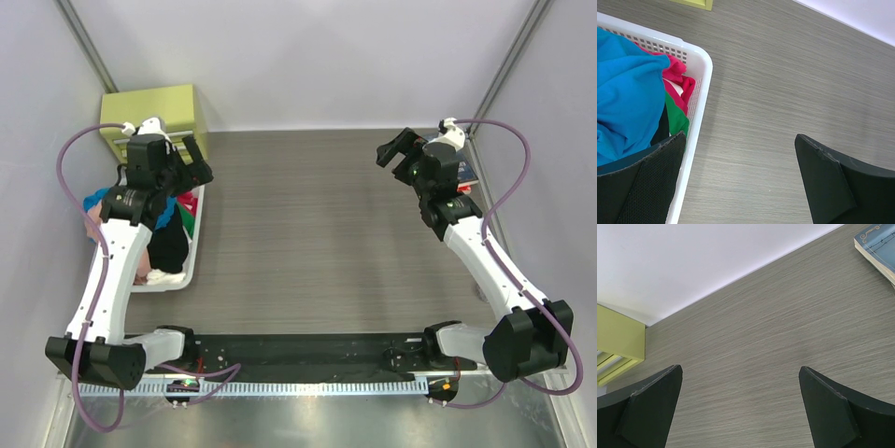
distance camera the books at (887, 248)
Give it in centimeters.
33.5 cm.
Which way to the books at (887, 248) from the tool tip, left or right?
Right.
